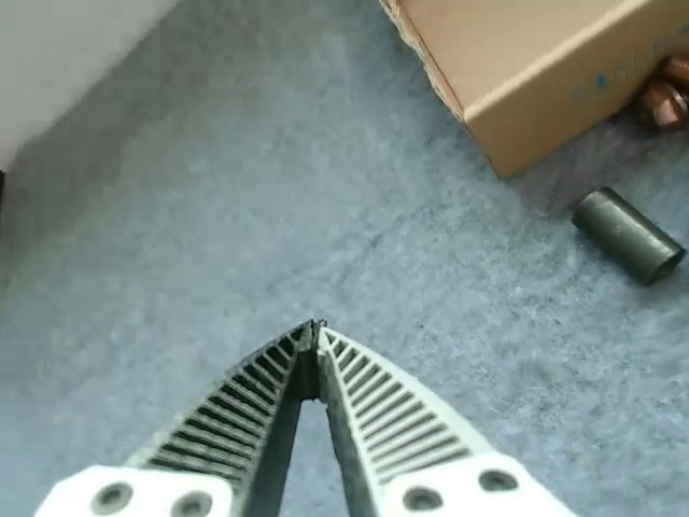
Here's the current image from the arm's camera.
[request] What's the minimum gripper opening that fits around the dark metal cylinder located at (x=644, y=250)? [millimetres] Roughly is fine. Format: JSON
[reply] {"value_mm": 17}
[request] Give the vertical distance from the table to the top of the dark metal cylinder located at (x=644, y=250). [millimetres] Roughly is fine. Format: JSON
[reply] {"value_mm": 15}
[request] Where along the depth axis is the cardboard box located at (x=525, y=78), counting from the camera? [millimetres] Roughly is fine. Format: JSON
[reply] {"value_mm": 162}
